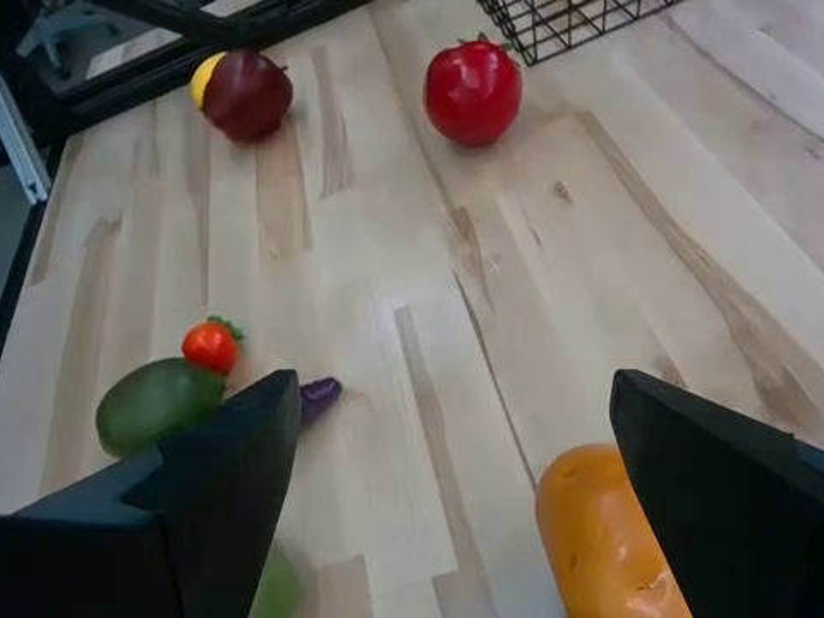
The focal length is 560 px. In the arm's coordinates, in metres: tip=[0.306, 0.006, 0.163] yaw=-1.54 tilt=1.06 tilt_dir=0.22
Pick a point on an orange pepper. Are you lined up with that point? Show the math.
Orange pepper: pixel (608, 533)
Going straight down, the gripper lands at: (558, 558)
Error right in the picture ≈ 0.019 m
Error up in the picture ≈ 0.004 m
Picture right, in the arm's axes = (cos(yaw), sin(yaw)) = (cos(-1.54), sin(-1.54)) = (0.031, -1.000)
Picture up, in the arm's axes = (-sin(yaw), cos(yaw)) = (1.000, 0.031)
Move = error right × picture right + error up × picture up = 0.019 × (0.031, -1.000) + 0.004 × (1.000, 0.031) = (0.005, -0.019) m
Goal = tip + move = (0.306, 0.006) + (0.005, -0.019) = (0.311, -0.013) m
Length of the move = √(0.005² + (-0.019)²) = 0.01965 m
Lined up (within 0.02 m)? 0.01965 < 0.02, so yes
